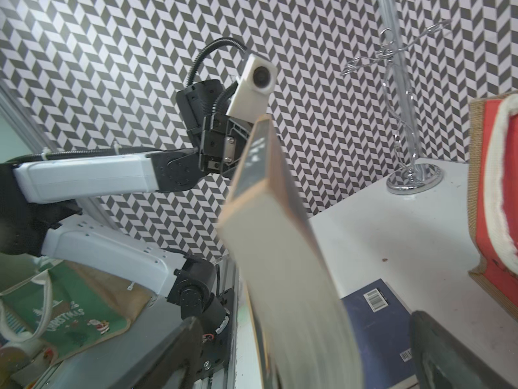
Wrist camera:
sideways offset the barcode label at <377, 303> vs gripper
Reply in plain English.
For the fingers to line up with the barcode label at <377, 303>, the hand should shift 0.144 meters right.
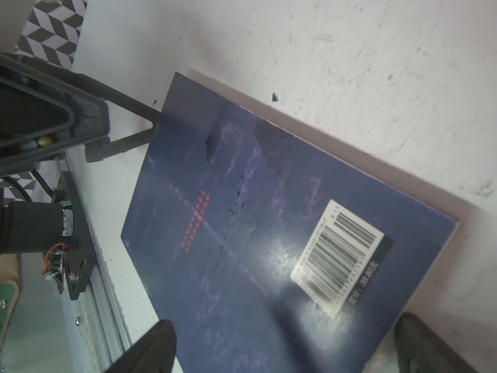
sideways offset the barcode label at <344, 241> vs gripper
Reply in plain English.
For the fingers to line up with the barcode label at <344, 241>, the hand should shift 0.032 meters right.
